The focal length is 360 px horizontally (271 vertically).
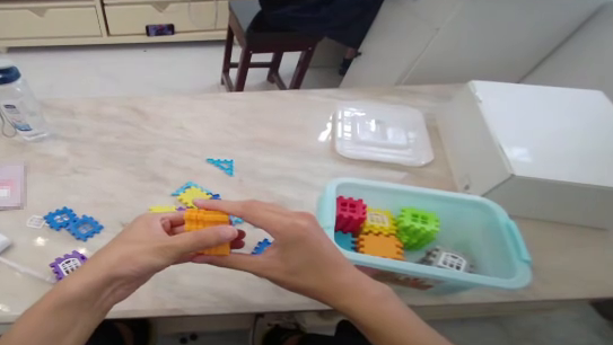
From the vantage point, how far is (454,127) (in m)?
0.920

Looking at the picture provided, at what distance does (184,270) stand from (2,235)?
310 millimetres

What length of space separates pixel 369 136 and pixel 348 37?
25.93 inches

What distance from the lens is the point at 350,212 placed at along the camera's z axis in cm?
60.4

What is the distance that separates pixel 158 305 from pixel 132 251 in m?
0.270

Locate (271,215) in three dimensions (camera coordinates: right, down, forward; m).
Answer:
(-0.030, 0.050, 0.321)

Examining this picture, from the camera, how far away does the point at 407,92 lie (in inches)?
41.48

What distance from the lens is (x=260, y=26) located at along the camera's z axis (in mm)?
1312

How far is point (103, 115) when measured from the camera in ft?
2.530

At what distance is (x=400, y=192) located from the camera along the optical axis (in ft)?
2.089

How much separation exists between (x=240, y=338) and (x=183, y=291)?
1.656 feet

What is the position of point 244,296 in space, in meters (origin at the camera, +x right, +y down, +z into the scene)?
(-0.088, 0.245, 0.525)

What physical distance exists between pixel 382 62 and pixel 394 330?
1.180m

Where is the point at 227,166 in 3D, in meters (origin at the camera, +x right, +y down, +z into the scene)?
(-0.156, -0.016, 0.727)

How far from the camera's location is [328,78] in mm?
1817

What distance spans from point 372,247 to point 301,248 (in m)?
0.309

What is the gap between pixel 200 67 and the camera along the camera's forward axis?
5.969 ft

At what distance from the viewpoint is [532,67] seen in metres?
1.326
